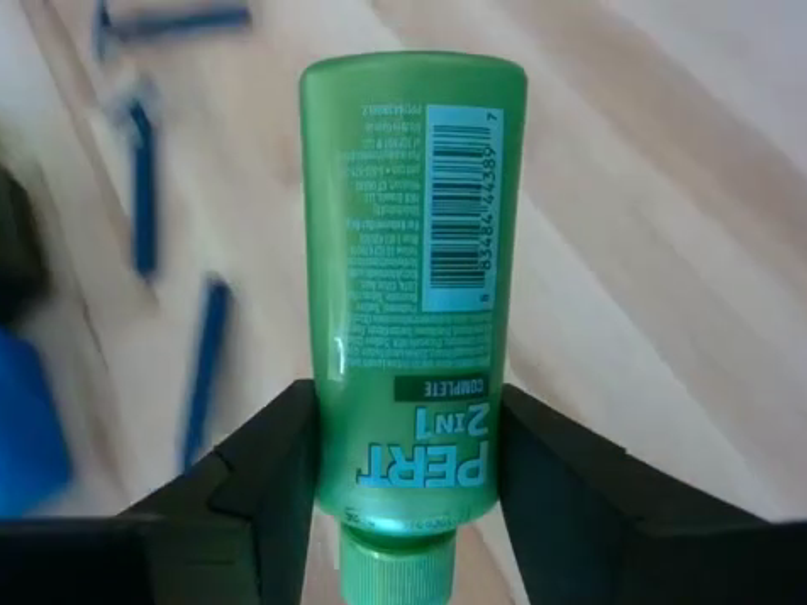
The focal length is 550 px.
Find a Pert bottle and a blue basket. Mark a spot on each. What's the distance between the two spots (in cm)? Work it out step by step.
Pert bottle: pixel (412, 116), depth ≈ 8.4 cm
Blue basket: pixel (14, 429), depth ≈ 25.5 cm
Gap across the image ≈ 18.8 cm
Depth gap = 25.5 - 8.4 = 17.1 cm
Total distance = sqrt(gap across the image^2 + depth gap^2) = sqrt(18.8^2 + 17.1^2) = 25.4 cm
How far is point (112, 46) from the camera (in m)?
0.362
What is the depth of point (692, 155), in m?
0.215
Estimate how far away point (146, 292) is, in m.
0.297
